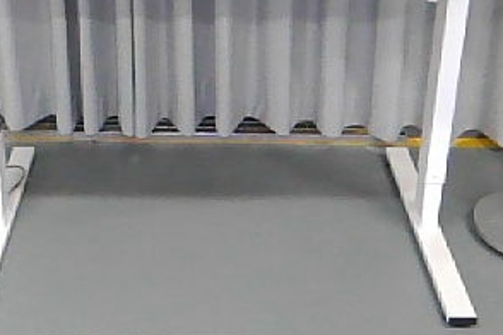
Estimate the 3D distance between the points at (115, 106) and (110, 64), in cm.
13.7
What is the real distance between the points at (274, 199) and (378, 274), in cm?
35.6
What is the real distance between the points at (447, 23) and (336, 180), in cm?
62.6
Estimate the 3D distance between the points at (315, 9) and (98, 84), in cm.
64.5
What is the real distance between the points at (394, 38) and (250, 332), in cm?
89.5
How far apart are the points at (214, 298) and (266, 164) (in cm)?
60.9
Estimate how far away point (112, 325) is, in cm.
182.5
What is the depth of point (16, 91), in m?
2.39
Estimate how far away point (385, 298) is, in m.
1.94
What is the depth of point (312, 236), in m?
2.06
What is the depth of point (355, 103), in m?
2.43
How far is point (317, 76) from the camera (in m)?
2.40
